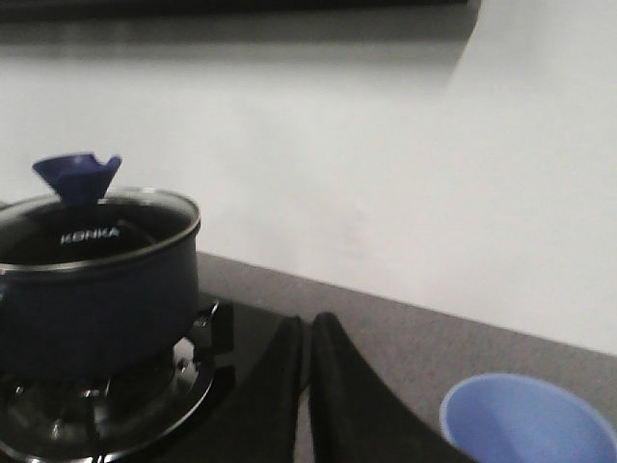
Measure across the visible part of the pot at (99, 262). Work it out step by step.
Physical span ≈ 15.5 cm
Edge pixels: (100, 164), (100, 378)
Apparent span = 378 - 164 = 214 px
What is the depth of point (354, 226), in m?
0.570
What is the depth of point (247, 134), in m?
0.605
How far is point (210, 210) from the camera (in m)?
0.665
